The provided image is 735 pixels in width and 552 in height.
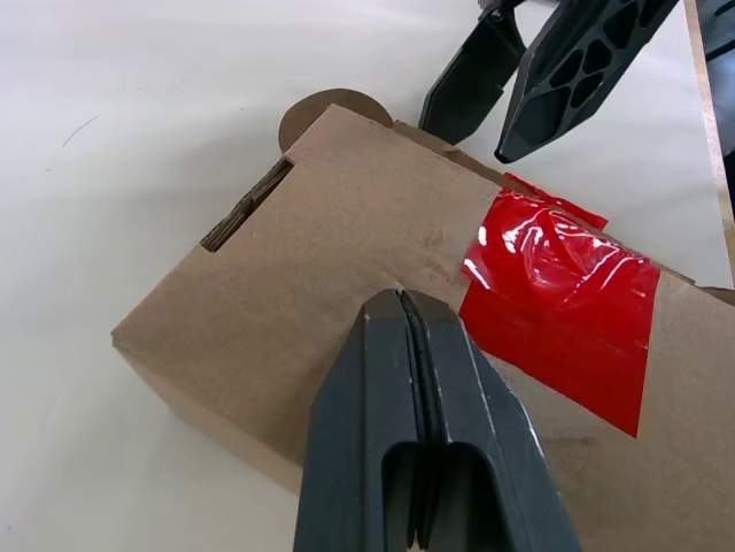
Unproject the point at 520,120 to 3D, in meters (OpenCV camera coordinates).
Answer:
(0.047, -0.048, 0.136)

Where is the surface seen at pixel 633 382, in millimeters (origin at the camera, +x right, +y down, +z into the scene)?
(61, 24, 102)

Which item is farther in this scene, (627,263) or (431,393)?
(627,263)

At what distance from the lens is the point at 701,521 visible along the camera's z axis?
0.09 metres

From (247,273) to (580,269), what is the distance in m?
0.08

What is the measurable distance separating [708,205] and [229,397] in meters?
0.23

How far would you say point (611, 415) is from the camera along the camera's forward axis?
9.7cm

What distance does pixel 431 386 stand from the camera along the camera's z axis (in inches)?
2.49

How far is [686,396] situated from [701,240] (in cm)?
12.6

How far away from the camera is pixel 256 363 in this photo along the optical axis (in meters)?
0.09

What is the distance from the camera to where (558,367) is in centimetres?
10.2

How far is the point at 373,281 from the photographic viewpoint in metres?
0.10

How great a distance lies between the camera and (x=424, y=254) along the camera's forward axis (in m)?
0.11

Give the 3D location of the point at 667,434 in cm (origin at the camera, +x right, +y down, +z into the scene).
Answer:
(6.5, 3.4, 9.6)

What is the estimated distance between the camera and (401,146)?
12.6cm

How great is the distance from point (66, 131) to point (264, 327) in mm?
136

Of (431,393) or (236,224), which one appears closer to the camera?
(431,393)

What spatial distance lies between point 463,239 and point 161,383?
0.249 ft

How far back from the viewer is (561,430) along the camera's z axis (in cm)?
9.4

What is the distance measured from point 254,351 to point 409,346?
36mm
